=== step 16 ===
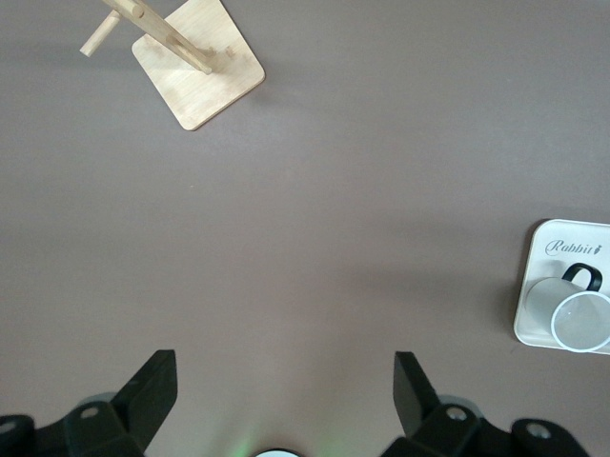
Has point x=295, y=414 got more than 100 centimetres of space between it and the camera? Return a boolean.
False
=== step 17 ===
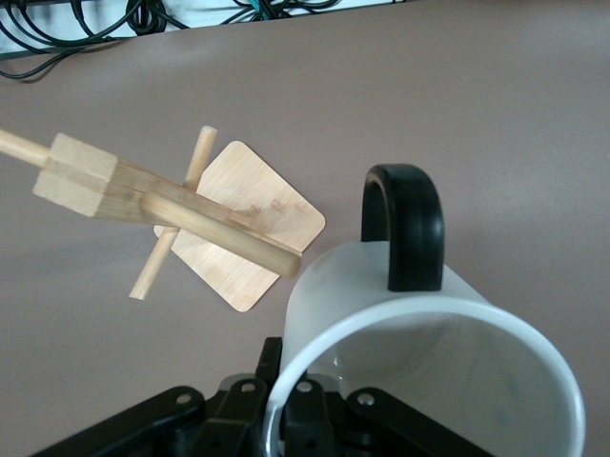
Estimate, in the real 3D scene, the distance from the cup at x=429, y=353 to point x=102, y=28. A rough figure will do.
56 centimetres.
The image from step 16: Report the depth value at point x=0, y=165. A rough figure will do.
64 centimetres.
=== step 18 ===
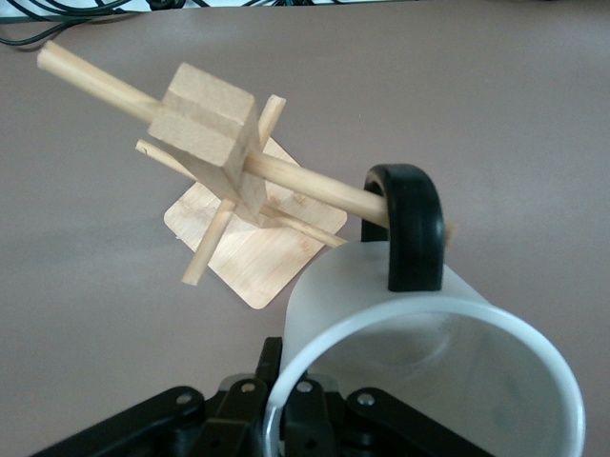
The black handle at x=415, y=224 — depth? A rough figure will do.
11 centimetres.
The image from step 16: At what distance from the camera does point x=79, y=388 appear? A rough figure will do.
71 centimetres.
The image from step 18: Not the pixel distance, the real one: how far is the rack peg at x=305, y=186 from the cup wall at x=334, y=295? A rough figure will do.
4 centimetres.
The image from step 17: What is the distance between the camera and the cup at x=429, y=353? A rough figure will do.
19 centimetres.
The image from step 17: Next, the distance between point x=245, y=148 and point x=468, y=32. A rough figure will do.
33 centimetres.
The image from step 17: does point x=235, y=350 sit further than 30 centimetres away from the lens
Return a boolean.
True
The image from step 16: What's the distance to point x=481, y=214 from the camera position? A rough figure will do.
60 centimetres.
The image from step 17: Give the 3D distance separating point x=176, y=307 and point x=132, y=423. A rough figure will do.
39 centimetres.
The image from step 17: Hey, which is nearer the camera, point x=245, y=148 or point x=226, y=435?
Point x=226, y=435.
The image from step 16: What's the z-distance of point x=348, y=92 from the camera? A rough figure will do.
58 centimetres.
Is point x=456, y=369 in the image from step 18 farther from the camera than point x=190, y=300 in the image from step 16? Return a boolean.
False
